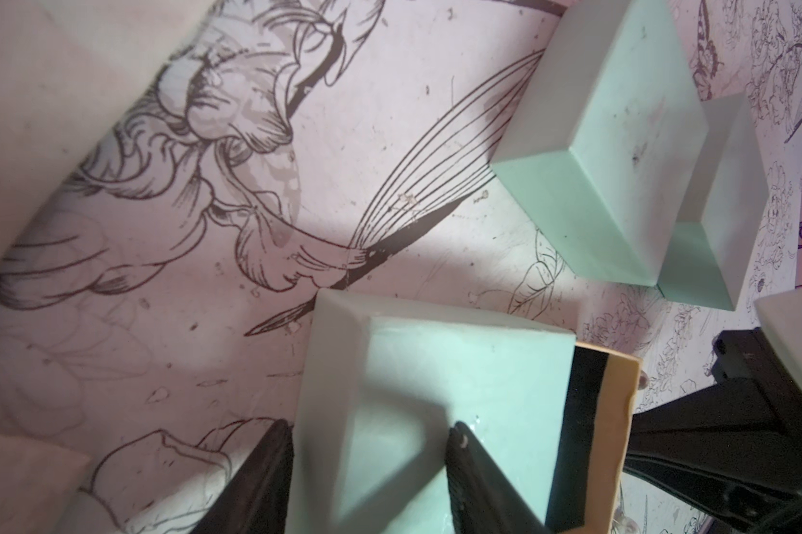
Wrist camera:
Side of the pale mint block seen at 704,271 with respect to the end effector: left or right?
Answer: right
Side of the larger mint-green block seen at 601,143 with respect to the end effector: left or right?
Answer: right
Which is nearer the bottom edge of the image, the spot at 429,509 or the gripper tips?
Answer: the spot at 429,509
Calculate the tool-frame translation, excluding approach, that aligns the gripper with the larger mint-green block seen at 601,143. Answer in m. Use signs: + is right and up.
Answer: (0.087, 0.069)
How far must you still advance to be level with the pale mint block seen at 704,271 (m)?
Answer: 0.111
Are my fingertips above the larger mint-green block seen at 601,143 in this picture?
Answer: no
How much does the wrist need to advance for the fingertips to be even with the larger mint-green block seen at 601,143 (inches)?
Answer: 2.5
